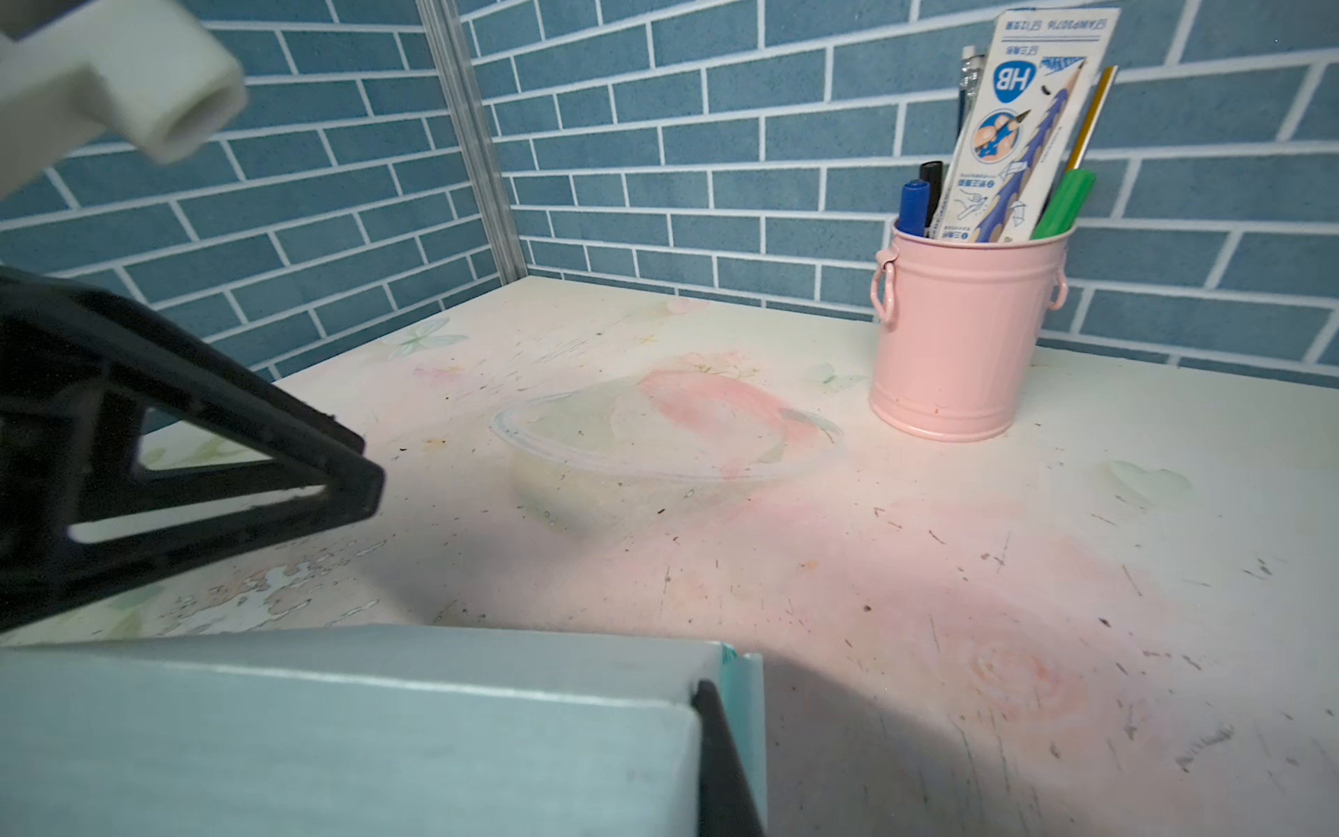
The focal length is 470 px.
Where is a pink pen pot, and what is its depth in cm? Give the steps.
Location: (964, 303)
Edges: (966, 440), (971, 243)
Apparent span = √((971 - 966)² + (440 - 243)²) = 197 px
Real span ≈ 11.6 cm
Distance from the camera = focal length × real span / apparent span = 470 × 11.6 / 197 = 27.7 cm
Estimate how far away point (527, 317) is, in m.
0.595
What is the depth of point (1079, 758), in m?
0.166
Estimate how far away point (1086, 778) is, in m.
0.161
